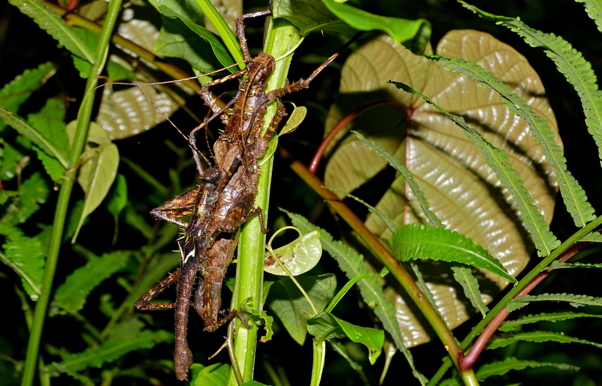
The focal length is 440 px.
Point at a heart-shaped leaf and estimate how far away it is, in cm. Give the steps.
Location: (445, 155)
Edges: (389, 37), (488, 302)
Size in pixels = √((488 - 389)² + (302 - 37)²) = 283 px
True size ≈ 11.6 cm
Depth = focal length × true size / size in pixels = 440 × 11.6 / 283 = 18.0 cm
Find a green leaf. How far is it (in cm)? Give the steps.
Location: (506, 179)
Edges: (391, 80), (557, 246)
Size in pixels = √((557 - 391)² + (246 - 80)²) = 235 px
True size ≈ 6.9 cm
Depth = focal length × true size / size in pixels = 440 × 6.9 / 235 = 12.9 cm
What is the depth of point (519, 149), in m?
0.172
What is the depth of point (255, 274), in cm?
12.9
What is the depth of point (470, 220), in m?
0.176
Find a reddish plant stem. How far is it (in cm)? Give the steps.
Location: (381, 256)
Edges: (282, 148), (462, 355)
Size in pixels = √((462 - 282)² + (355 - 148)²) = 274 px
True size ≈ 9.9 cm
Depth = focal length × true size / size in pixels = 440 × 9.9 / 274 = 15.9 cm
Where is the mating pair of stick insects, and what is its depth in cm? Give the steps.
Location: (221, 196)
Edges: (176, 376), (269, 12)
Size in pixels = √((269 - 176)² + (376 - 12)²) = 376 px
True size ≈ 11.9 cm
Depth = focal length × true size / size in pixels = 440 × 11.9 / 376 = 13.9 cm
